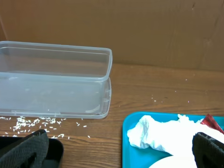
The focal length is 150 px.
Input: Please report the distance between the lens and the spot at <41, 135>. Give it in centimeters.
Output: 9.0
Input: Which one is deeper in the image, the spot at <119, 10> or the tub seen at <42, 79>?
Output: spot at <119, 10>
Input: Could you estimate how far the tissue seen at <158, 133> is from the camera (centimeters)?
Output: 26.2
